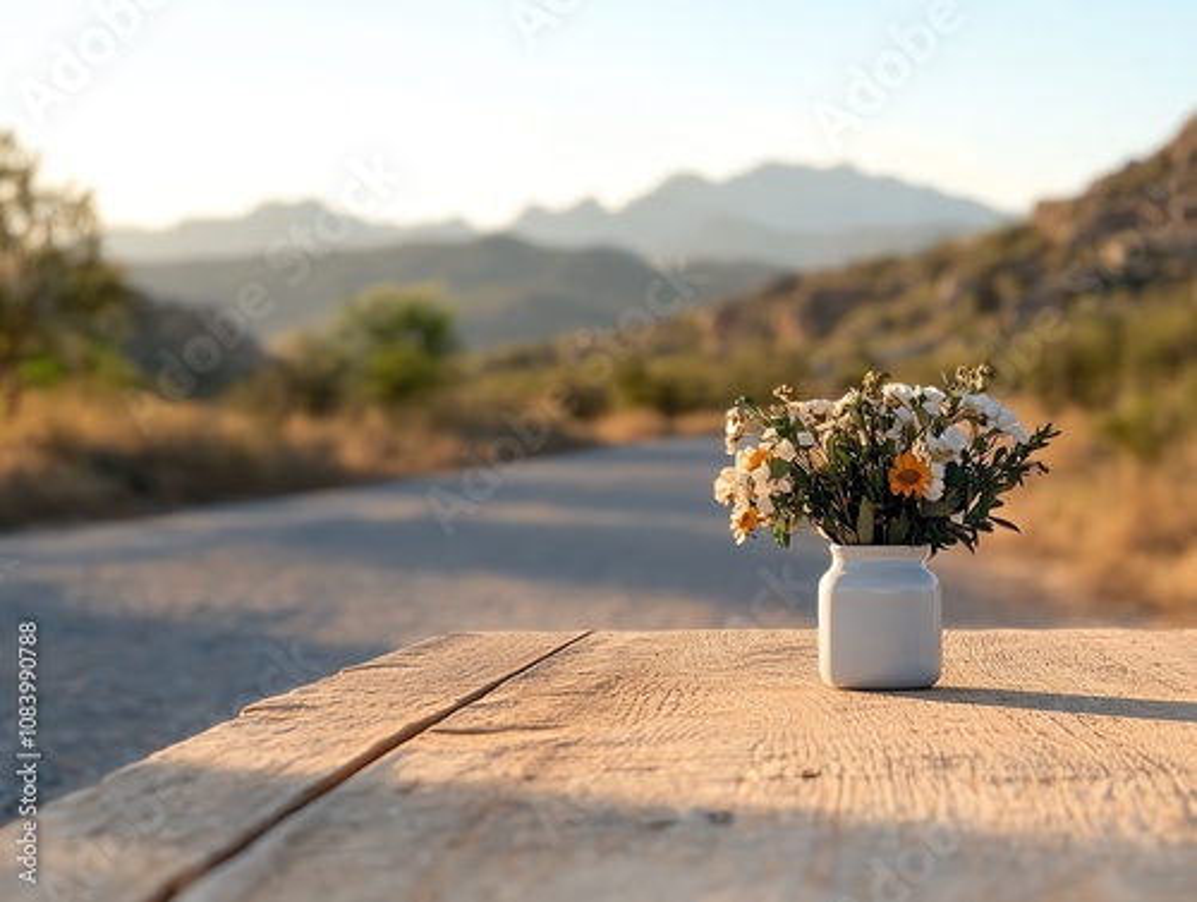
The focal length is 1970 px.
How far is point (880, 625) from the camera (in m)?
2.896
